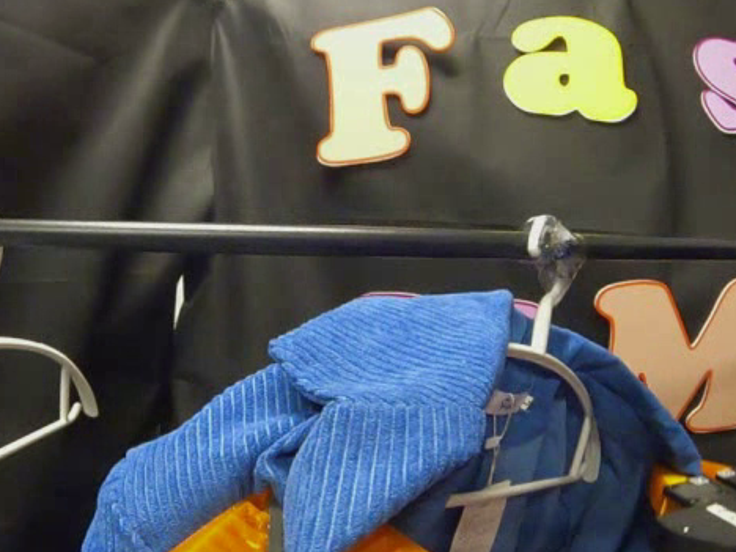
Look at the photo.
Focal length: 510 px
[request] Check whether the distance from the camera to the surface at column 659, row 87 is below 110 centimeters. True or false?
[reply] True
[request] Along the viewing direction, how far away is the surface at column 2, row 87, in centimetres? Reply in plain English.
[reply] Somewhere near 45.8 centimeters.
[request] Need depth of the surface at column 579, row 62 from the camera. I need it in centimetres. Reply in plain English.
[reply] Approximately 70.6 centimeters.
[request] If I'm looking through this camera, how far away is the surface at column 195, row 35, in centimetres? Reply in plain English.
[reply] It's about 87.0 centimeters away.
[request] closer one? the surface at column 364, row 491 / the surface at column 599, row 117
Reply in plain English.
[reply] The surface at column 364, row 491 is the nearer one.
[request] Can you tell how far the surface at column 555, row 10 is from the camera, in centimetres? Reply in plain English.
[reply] 72.9 centimeters.
